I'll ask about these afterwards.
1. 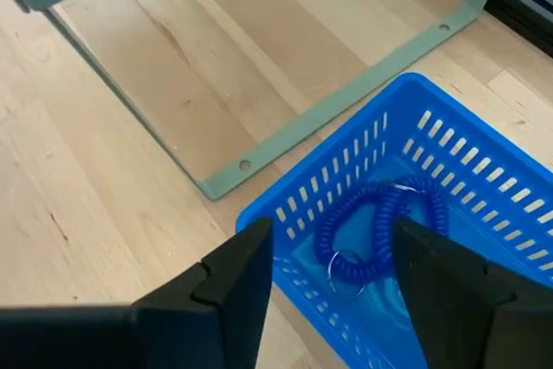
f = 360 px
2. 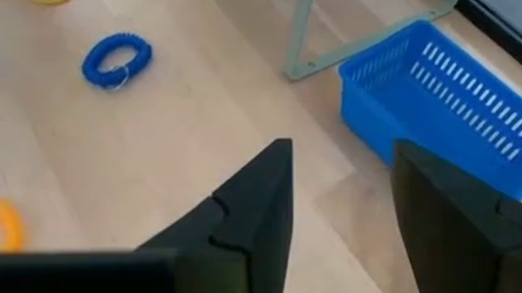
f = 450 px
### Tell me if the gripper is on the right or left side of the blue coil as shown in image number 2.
Right

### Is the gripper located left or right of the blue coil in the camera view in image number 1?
Left

